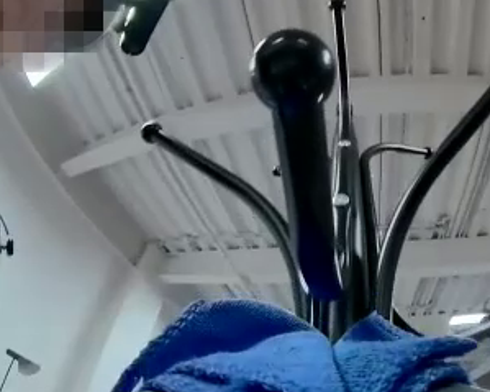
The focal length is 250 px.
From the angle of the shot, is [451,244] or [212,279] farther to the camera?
[212,279]

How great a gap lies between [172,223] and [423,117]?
2.79 m

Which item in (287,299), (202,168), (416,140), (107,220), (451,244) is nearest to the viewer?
(202,168)

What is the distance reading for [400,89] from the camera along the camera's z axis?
121.2cm

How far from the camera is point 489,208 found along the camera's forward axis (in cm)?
161.6

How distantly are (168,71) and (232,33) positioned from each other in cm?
58.2

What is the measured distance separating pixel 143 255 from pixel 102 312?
2.759ft

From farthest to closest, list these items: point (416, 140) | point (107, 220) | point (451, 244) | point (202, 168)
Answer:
point (107, 220) → point (451, 244) → point (416, 140) → point (202, 168)

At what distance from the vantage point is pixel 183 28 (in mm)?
1662

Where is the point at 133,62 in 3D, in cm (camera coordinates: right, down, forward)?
(-91.1, -103.3, 191.9)

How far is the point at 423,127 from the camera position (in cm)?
148.9

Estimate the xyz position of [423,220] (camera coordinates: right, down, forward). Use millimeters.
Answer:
(1717, 198, 1976)

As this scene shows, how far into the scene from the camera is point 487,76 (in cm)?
108.3

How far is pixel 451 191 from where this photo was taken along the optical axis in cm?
168.7

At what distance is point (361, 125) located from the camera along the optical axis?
5.471ft

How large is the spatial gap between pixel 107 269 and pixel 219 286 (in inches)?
66.29

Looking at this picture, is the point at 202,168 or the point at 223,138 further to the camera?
the point at 223,138

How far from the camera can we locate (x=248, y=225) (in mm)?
2728

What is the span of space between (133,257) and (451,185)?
3.63 meters

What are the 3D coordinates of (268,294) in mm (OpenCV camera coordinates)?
(293, 1466, 3545)

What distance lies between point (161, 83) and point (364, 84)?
149.3cm

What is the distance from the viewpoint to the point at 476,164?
1464 millimetres

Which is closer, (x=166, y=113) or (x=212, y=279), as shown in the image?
(x=166, y=113)
